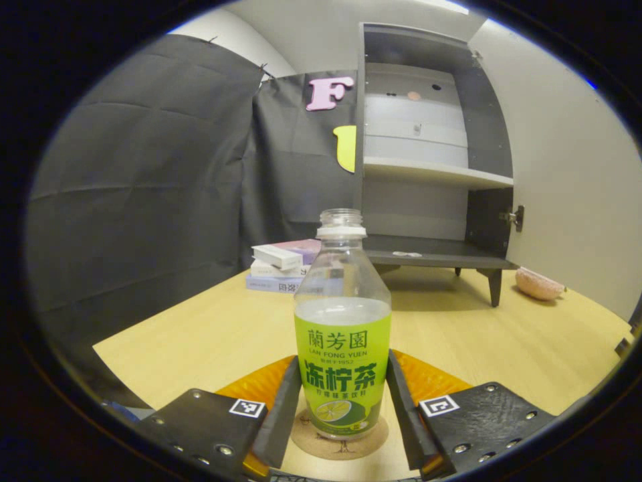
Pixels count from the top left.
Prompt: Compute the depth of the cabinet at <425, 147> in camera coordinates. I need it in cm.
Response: 56.6 cm

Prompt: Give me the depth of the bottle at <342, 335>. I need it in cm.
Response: 9.9 cm

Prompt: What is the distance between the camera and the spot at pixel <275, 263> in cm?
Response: 51.9 cm

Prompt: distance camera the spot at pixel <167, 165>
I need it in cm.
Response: 62.3 cm

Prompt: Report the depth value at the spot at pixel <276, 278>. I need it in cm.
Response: 52.4 cm

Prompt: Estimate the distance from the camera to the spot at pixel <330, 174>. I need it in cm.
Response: 97.2 cm

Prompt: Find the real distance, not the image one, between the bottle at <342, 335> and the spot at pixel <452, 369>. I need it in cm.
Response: 24.6 cm

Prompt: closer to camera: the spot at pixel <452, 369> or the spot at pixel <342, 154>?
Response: the spot at pixel <452, 369>

